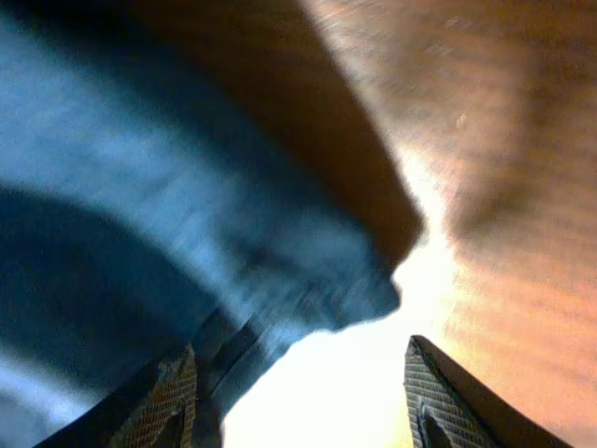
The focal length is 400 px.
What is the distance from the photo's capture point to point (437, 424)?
0.259 feet

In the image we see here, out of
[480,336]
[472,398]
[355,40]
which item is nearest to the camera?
[472,398]

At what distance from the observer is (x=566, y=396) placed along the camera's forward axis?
122mm

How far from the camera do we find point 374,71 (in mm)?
93

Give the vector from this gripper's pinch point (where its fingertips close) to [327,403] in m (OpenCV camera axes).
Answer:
(0.012, 0.038, 0.067)

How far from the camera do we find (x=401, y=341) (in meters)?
0.13

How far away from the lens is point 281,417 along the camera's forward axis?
6.98 inches

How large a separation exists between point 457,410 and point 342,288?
5.9 cm

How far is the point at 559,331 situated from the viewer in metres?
0.11

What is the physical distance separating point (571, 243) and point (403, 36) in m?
0.06

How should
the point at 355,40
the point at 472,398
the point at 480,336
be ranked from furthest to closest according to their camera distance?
the point at 480,336 > the point at 355,40 > the point at 472,398

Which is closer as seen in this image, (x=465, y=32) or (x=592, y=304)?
(x=465, y=32)

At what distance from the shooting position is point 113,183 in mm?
118

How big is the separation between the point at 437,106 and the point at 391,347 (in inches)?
3.19

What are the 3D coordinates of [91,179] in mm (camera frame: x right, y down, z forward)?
(-62, -13, 119)

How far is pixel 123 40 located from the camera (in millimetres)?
103

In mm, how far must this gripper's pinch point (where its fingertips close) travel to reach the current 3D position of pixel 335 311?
35

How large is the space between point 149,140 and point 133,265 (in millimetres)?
47

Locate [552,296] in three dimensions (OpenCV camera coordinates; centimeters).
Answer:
(6.8, 1.9, 10.7)

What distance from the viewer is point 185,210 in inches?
4.61

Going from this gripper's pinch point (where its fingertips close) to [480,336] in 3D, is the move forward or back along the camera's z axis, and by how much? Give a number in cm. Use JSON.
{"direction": "forward", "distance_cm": 2.6}

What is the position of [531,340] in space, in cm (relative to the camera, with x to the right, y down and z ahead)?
(6.7, 3.4, 11.6)

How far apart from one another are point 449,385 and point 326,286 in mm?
57

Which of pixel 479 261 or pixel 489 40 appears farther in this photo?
pixel 479 261

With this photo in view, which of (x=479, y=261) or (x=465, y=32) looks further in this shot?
(x=479, y=261)

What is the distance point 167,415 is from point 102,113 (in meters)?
0.08

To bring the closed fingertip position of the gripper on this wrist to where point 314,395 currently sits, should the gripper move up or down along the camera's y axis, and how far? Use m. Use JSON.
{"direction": "down", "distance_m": 0.034}
